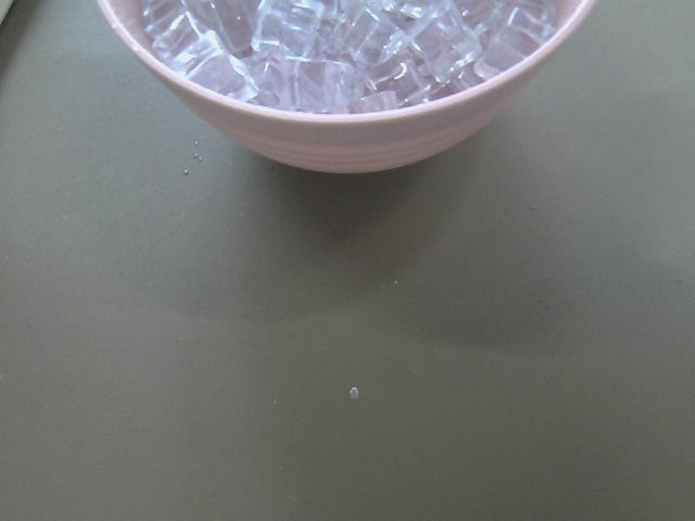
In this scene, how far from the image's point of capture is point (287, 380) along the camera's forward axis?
226mm

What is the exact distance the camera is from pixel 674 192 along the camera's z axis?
0.247m

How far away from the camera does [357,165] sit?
0.644 ft

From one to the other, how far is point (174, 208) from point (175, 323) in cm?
5.9

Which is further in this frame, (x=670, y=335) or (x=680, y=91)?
(x=680, y=91)

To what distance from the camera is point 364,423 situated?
219mm

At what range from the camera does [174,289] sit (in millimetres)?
242

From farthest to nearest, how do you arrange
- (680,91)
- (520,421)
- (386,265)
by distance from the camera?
(680,91) → (386,265) → (520,421)

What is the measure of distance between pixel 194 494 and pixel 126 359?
68 mm

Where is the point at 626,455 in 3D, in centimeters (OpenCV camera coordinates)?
(11.6, 8.0, 21.0)

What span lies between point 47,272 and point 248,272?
99mm

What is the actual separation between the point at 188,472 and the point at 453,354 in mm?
125

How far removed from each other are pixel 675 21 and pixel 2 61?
1.255 ft

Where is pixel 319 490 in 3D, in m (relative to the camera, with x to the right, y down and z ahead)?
(-0.012, 0.094, 0.210)

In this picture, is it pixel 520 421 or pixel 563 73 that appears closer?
pixel 520 421

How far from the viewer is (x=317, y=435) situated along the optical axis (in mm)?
218

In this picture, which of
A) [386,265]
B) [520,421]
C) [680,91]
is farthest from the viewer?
[680,91]

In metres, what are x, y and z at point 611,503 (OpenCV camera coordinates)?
(0.107, 0.097, 0.204)

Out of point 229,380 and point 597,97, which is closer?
point 229,380

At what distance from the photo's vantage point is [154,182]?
0.852 ft

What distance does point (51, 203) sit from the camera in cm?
25.9

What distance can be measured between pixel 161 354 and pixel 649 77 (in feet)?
0.941

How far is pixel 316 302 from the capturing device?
0.778 feet
